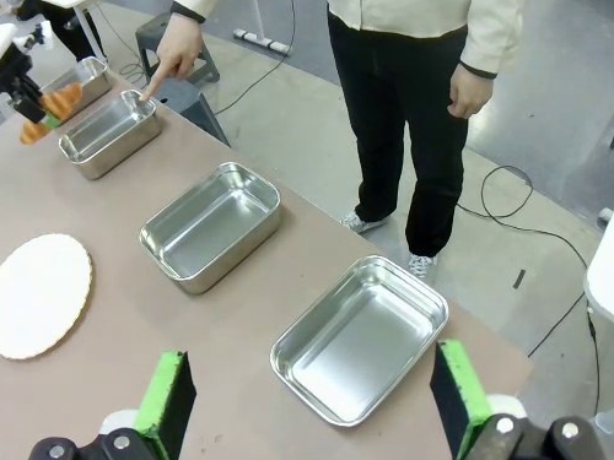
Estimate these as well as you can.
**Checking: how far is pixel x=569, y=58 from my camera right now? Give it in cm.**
223.2 centimetres

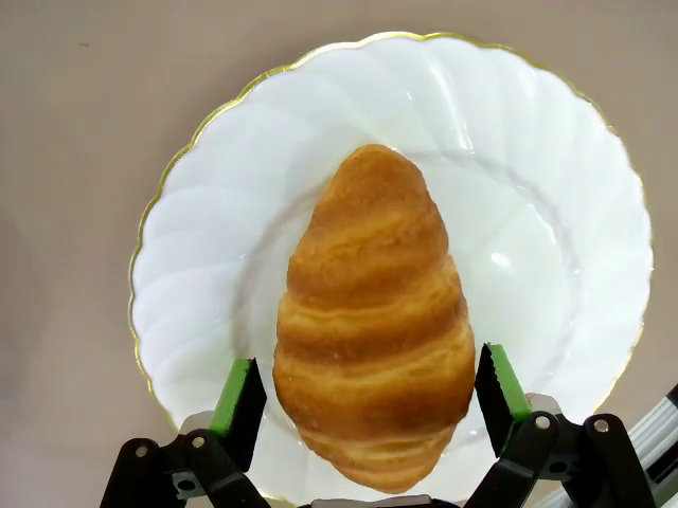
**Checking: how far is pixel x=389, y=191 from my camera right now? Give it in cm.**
10.5 centimetres

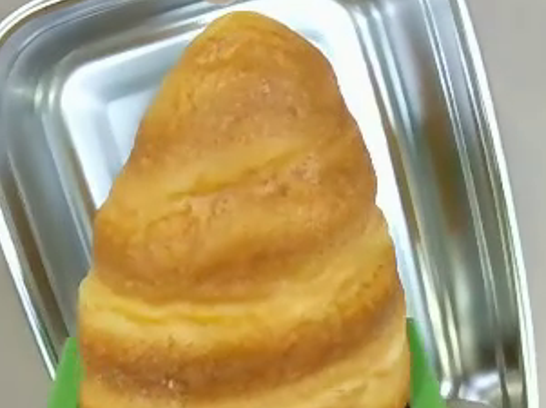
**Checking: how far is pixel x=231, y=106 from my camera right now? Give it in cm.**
10.0 centimetres

